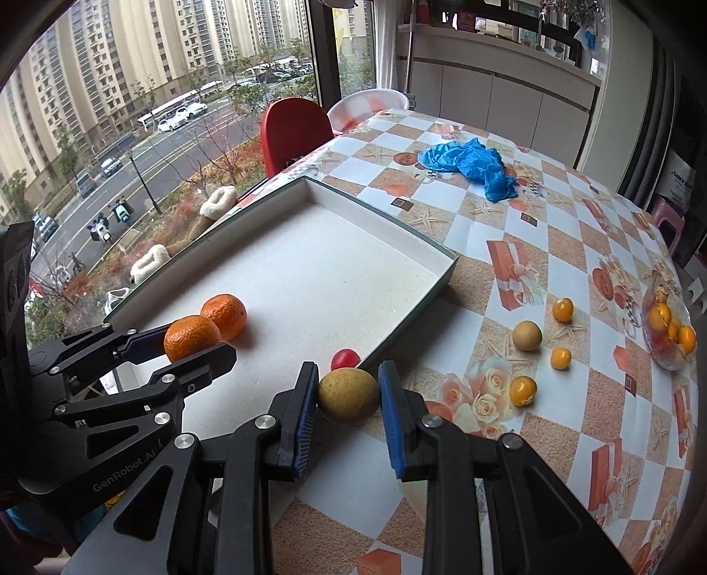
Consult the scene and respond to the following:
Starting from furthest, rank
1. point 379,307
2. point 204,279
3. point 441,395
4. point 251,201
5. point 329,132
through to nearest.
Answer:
1. point 329,132
2. point 251,201
3. point 204,279
4. point 379,307
5. point 441,395

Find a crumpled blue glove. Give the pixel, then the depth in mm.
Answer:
(468, 166), 333 mm

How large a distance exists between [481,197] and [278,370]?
1.087ft

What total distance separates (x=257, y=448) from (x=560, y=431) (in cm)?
22.5

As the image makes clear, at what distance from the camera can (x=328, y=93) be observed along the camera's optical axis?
1057 mm

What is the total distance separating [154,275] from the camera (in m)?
0.227

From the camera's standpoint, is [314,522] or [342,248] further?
[342,248]

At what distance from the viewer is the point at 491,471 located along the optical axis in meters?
0.062

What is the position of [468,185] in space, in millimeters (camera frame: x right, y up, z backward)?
(175, 170, -339)

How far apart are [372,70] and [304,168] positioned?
4.983 ft

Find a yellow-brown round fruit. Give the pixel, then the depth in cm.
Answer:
(348, 395), 10.4 cm

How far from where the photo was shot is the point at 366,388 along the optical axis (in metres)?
0.106

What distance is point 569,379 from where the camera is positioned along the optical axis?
174 mm

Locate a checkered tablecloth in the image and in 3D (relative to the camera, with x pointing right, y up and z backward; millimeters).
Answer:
(552, 274), at (229, 31, -239)

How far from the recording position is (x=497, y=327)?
0.212 meters

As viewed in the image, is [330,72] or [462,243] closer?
[462,243]

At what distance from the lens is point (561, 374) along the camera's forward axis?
0.584 ft

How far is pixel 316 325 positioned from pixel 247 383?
74mm

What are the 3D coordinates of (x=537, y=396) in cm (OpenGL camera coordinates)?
(15.5, -7.6, -17.3)

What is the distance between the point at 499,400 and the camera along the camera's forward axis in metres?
0.176
